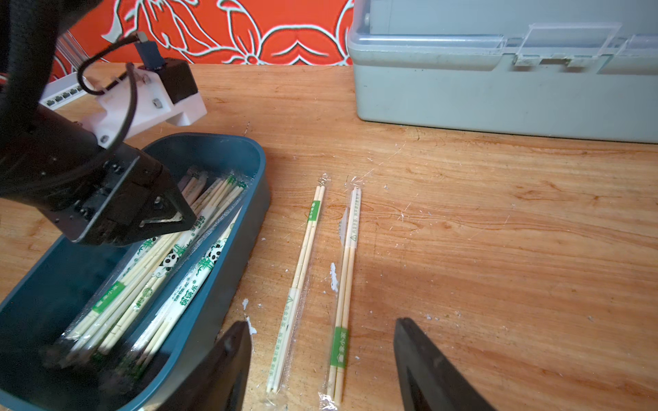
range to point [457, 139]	0.327 m
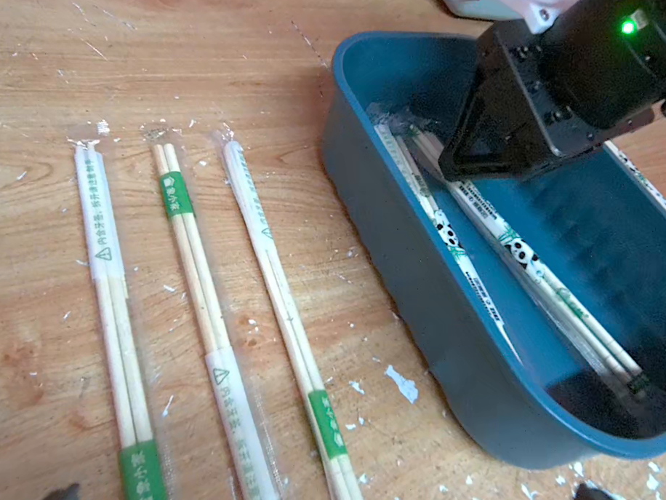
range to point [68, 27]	0.307 m
